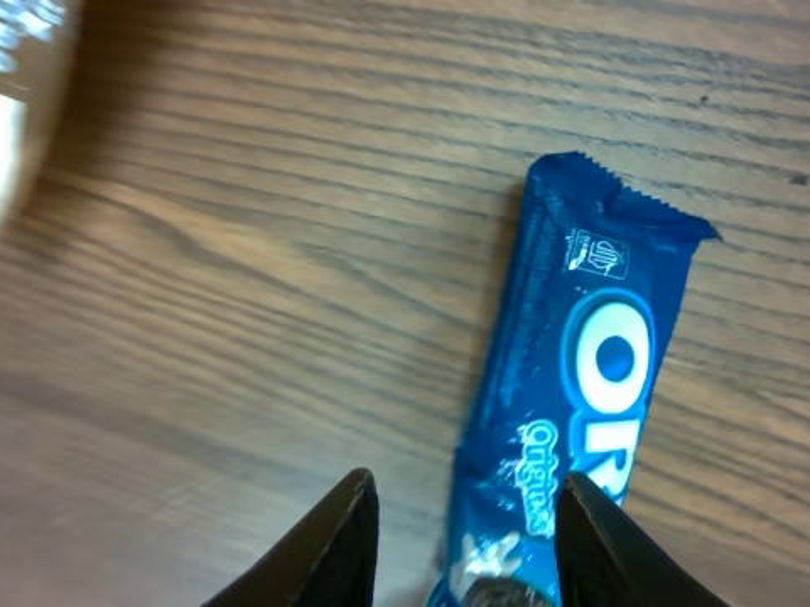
alignment offset from the tool axis to the packet at (606, 245): Right: 4 cm / up: 3 cm
forward reach from the gripper tips to the packet at (606, 245): 6 cm
